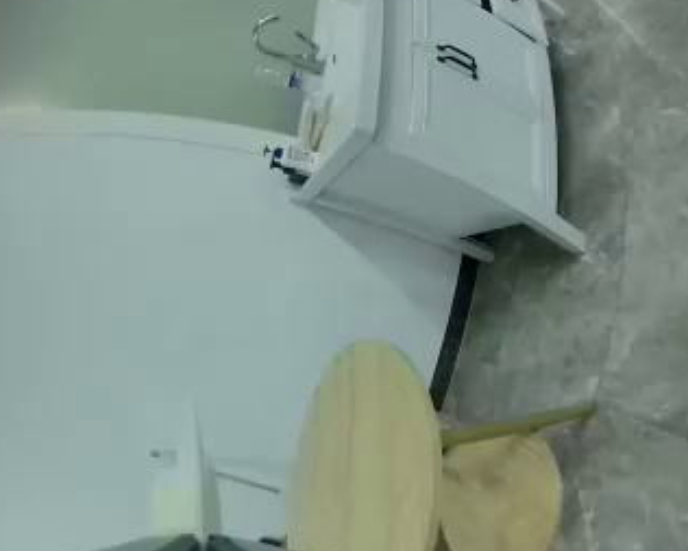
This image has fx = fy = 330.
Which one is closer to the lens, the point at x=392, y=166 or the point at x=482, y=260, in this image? the point at x=392, y=166
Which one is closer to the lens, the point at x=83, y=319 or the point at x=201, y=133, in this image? the point at x=83, y=319
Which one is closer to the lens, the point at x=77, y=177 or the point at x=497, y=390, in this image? the point at x=77, y=177
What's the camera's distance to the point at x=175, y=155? 1.064 m
